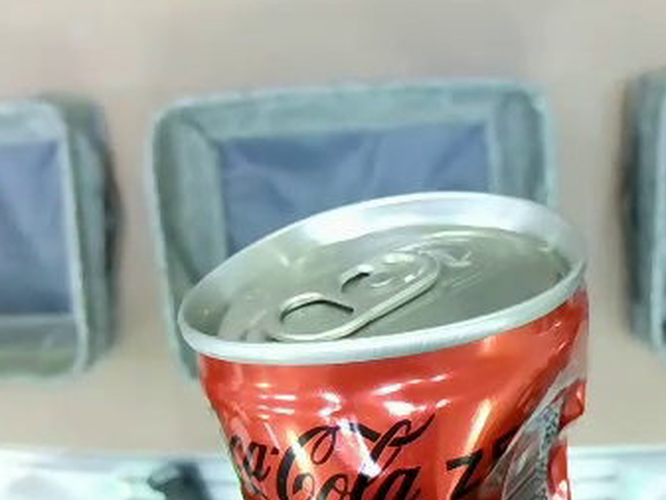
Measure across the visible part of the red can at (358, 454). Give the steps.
True size ≈ 5.4 cm
Opposite edges: (230, 453), (566, 458)
Size in pixels = √((566 - 230)² + (458 - 453)²) = 336 px
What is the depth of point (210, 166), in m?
0.563
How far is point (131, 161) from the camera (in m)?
0.575
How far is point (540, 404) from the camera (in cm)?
10.6
